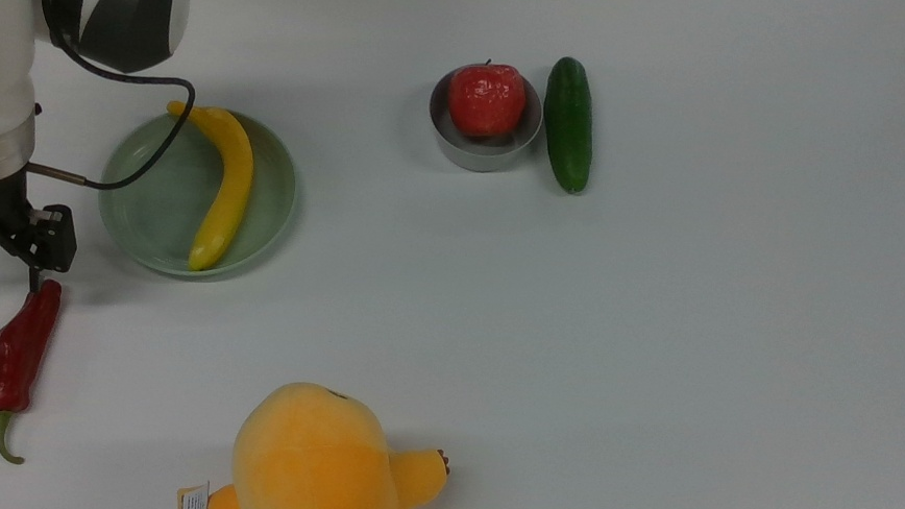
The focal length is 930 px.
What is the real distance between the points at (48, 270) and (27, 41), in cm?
26.4
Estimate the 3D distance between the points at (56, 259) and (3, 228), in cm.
4.9
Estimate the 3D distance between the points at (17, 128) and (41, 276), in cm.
19.7
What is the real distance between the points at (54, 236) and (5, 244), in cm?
4.4
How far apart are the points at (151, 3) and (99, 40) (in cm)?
4.7
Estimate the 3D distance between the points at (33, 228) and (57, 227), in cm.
4.7
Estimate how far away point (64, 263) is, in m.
0.79
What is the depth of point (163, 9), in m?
0.65
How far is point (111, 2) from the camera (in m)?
0.64
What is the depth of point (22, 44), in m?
0.60
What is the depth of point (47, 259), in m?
0.80
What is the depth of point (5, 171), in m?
0.68
